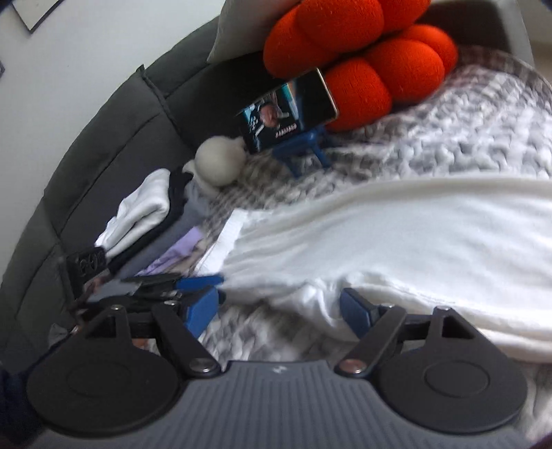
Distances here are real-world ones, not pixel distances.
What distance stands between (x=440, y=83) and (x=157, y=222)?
0.484 metres

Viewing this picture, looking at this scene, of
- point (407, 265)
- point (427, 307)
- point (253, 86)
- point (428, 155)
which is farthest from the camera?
point (253, 86)

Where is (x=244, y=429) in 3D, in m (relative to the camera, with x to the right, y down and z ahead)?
(-0.006, 0.038, 0.038)

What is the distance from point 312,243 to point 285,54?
0.292 metres

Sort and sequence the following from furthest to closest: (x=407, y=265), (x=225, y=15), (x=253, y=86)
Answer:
(x=253, y=86), (x=225, y=15), (x=407, y=265)

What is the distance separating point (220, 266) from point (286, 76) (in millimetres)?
325

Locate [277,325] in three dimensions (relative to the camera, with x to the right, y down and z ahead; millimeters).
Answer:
(0, 77, 196)

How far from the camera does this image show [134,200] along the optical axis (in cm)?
45.3

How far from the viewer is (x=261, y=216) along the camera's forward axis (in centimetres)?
33.4

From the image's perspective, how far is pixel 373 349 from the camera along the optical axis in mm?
63

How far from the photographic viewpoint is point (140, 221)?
0.374 meters

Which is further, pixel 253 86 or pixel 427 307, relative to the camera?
pixel 253 86

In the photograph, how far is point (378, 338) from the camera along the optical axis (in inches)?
2.66

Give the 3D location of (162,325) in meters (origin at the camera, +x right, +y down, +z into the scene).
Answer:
(-0.037, 0.031, 0.073)

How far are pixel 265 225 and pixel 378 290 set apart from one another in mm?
190

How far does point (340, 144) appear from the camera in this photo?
0.361 m

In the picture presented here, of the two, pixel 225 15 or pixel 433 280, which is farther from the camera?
pixel 225 15

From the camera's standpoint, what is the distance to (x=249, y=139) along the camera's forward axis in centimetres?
38.8

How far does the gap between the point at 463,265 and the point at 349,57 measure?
35.8cm

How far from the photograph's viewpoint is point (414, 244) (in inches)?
6.22

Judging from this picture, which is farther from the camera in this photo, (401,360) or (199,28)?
(199,28)

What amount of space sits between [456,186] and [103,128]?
31.64 inches

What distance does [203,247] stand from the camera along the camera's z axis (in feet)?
1.336
